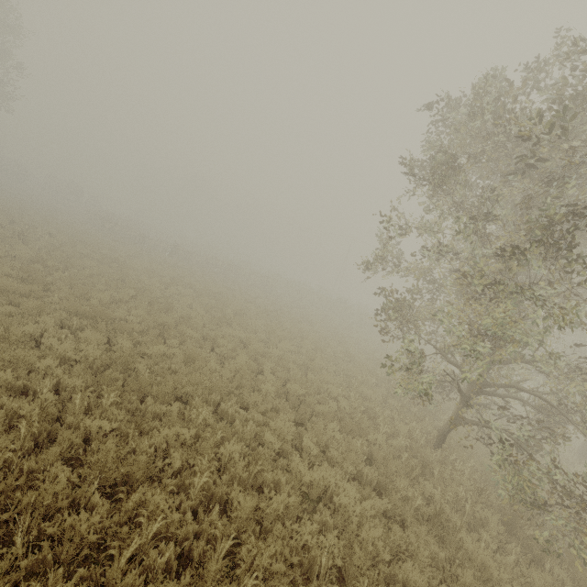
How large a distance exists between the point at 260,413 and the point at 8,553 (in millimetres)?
5427

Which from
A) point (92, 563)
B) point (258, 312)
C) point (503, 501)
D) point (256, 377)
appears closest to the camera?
point (92, 563)

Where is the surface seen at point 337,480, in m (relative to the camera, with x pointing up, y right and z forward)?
(-4.08, 0.95, 6.41)

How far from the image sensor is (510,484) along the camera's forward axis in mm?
6609

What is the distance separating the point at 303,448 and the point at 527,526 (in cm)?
545

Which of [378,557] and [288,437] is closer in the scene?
[378,557]

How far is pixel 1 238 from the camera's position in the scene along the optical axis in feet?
48.2

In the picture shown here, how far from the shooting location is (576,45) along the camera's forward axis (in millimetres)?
5633

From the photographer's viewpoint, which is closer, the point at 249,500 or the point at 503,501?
the point at 249,500

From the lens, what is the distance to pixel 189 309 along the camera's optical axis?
14.6 m

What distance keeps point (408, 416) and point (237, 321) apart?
8.76m

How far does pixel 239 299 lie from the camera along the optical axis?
22.0m

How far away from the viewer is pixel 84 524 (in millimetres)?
3678

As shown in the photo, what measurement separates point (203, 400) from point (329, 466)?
11.6 feet

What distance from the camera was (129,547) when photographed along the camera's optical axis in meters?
3.74

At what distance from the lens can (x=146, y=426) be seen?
580 centimetres

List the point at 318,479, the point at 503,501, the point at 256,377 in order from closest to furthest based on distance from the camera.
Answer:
the point at 318,479 → the point at 503,501 → the point at 256,377

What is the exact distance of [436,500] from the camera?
6766mm

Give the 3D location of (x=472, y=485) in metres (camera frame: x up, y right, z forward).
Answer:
(-4.90, 4.57, 7.48)

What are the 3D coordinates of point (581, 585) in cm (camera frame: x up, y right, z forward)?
(-600, 592, 602)

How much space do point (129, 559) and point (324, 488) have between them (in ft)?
12.0

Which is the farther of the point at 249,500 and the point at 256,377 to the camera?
the point at 256,377

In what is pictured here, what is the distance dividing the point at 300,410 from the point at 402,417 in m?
4.22
